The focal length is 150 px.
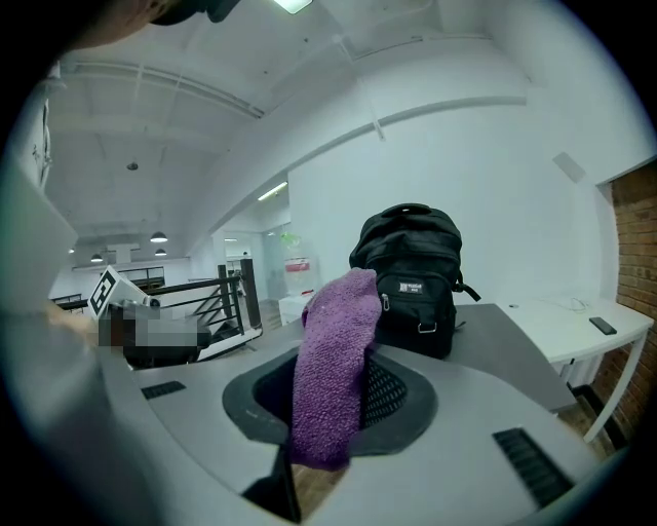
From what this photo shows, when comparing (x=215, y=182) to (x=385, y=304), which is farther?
(x=215, y=182)

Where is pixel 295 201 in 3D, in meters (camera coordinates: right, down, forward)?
(-0.379, -0.629, 1.477)

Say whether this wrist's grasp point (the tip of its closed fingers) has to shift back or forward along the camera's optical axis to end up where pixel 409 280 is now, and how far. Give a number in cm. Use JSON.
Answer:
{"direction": "forward", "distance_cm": 27.5}

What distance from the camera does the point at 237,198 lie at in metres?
2.07

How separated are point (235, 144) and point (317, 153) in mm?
2176

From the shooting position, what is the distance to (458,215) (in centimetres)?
76.3

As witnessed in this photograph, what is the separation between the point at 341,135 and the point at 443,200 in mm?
977

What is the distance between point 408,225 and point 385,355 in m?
0.39

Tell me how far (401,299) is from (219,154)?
4.01 m

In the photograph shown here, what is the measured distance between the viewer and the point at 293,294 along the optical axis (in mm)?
1173

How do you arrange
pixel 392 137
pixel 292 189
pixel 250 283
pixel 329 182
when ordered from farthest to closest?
pixel 250 283 > pixel 292 189 > pixel 329 182 > pixel 392 137

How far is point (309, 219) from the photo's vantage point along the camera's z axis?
1.38 m

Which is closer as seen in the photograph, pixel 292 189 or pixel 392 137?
pixel 392 137

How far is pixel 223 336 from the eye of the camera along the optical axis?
8.093ft

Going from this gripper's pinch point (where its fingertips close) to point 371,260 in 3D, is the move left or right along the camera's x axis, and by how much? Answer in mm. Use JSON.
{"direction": "right", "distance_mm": 109}

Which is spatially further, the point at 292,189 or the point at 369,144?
the point at 292,189

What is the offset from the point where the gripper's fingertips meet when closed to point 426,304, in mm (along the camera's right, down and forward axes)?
(237, 46, 232)

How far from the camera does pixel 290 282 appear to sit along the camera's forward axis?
3.833 ft

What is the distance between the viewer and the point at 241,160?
199.6 cm

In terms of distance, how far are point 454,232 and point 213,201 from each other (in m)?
3.94

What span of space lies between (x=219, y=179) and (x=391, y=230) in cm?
365.7

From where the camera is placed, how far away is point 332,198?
1.23m

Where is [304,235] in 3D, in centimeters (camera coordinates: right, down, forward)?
(-26.5, -26.6, 142.3)

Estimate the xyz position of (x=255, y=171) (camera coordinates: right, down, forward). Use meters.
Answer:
(-1.054, -1.265, 1.787)

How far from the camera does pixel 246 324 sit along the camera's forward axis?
7.639 feet

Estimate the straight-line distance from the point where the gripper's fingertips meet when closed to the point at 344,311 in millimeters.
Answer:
40

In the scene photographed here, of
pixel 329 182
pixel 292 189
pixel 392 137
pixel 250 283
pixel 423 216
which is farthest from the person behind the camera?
pixel 250 283
